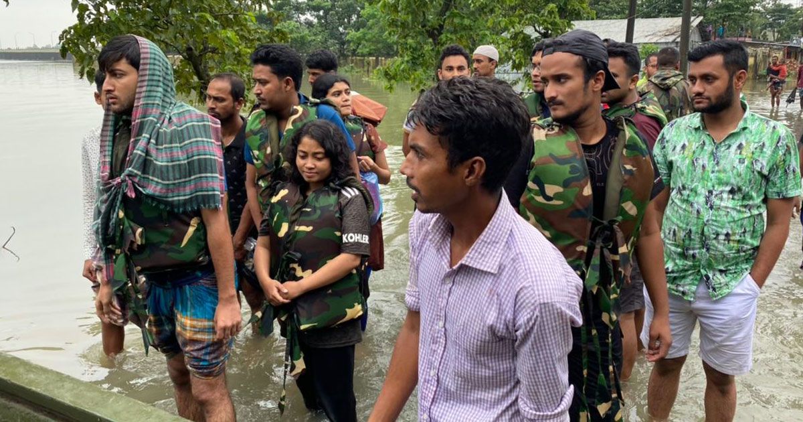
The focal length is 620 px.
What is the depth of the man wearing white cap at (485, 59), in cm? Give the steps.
Edge pixels: (485, 45), (485, 76)
Actual span ≈ 26.4 cm
Apparent span = 76 - 45 = 31 px
Depth = focal length · actual span / apparent span = 620 · 26.4 / 31 = 528.0 cm
